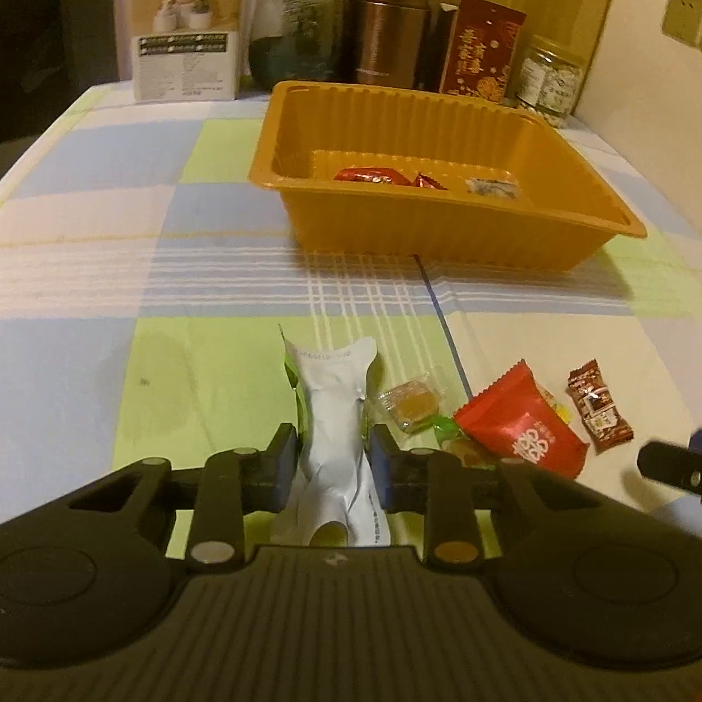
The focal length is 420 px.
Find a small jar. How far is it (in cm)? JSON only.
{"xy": [550, 88], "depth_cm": 49.6}
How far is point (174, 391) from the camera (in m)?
0.191
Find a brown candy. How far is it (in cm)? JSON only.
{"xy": [597, 406], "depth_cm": 19.5}
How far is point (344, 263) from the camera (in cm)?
26.7
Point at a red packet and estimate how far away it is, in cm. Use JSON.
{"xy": [519, 426], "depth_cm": 16.5}
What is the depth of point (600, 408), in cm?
19.3
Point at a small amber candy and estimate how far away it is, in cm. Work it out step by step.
Location: (410, 406)
Endpoints: (401, 384), (429, 428)
Size in the image = sqrt((429 - 401)**2 + (428 - 384)**2) = 52 px
Actual size ~ 2.5 cm
Depth = focal length * actual size / size in the image = 420 * 2.5 / 52 = 20.2 cm
